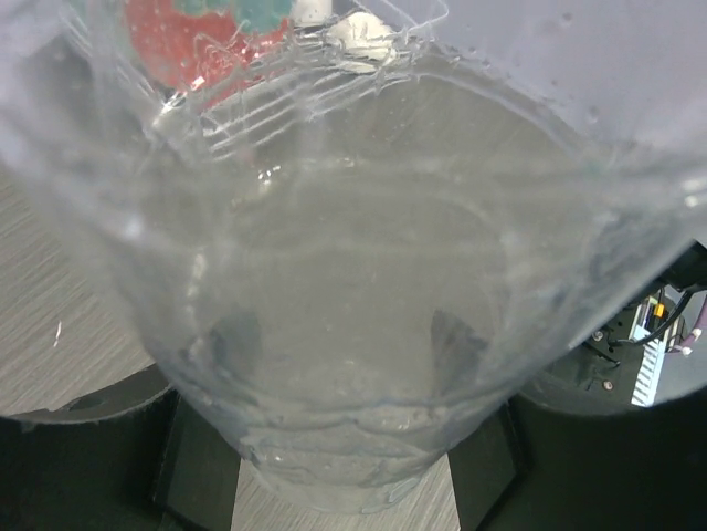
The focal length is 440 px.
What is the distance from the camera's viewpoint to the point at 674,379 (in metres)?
0.480

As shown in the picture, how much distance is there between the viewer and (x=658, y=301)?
0.538m

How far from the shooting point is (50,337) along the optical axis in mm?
368

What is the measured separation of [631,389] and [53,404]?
1.802 ft

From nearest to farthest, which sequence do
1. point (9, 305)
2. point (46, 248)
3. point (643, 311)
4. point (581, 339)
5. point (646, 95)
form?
point (9, 305), point (46, 248), point (581, 339), point (643, 311), point (646, 95)

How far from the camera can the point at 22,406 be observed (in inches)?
13.27

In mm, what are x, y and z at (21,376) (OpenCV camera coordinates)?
(-271, 88, 348)

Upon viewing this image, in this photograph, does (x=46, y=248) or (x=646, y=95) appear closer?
(x=46, y=248)

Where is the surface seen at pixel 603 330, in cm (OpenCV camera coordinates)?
(27.9, 7.0, 48.1)

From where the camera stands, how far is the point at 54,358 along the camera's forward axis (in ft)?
1.181

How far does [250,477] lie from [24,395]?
0.626 feet

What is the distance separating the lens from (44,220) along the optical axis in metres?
0.421

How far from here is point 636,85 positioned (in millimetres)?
615

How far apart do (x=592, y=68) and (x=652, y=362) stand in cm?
40.9

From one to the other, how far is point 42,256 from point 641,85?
777mm

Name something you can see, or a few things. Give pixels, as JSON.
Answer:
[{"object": "clear bottle", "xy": [354, 288]}]

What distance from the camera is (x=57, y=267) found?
400 millimetres

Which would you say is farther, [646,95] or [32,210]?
[646,95]
